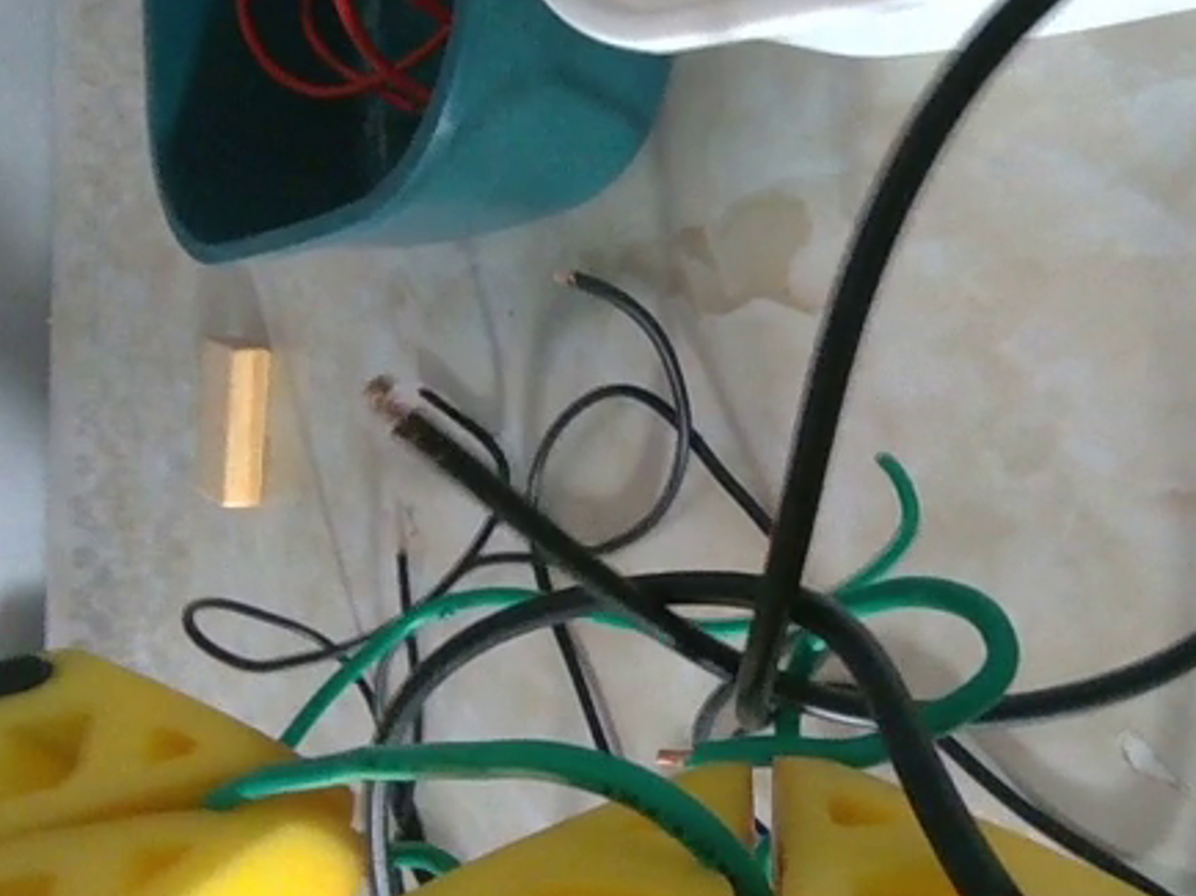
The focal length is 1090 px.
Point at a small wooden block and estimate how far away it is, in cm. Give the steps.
Pixel: (235, 368)
Opposite edges: (229, 506), (237, 343)
Span in the image = √((237 - 229)² + (506 - 343)²) = 163 px
Real span ≈ 6.1 cm
Depth = focal length · real span / span in the image = 1090 · 6.1 / 163 = 40.8 cm
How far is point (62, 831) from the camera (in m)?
0.107
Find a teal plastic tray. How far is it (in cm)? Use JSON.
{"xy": [541, 108], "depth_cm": 21.7}
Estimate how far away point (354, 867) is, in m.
0.114
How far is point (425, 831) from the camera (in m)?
0.333
